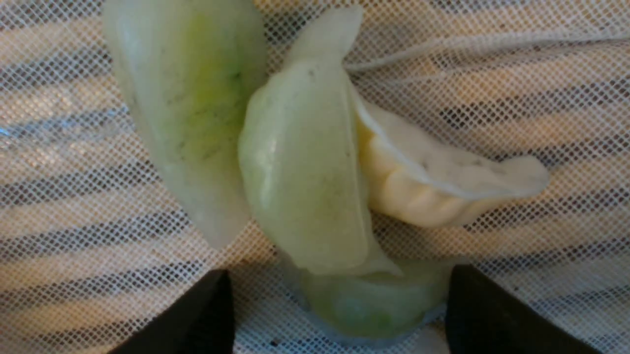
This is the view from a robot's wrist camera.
depth at the pale green dumpling seen at <364, 309>:
10.2 cm.
the spot at <32, 72> depth:
10.5 cm.
the spot at <218, 302> camera distance:
9.7 cm.
which nearer the spot at <283, 178> or the spot at <581, 156>:
The spot at <283, 178>.
the spot at <60, 124> camera distance:
10.7 cm.
viewer distance to the spot at <24, 64>:
10.4 cm.
viewer distance to the spot at <316, 196>:
8.6 cm.
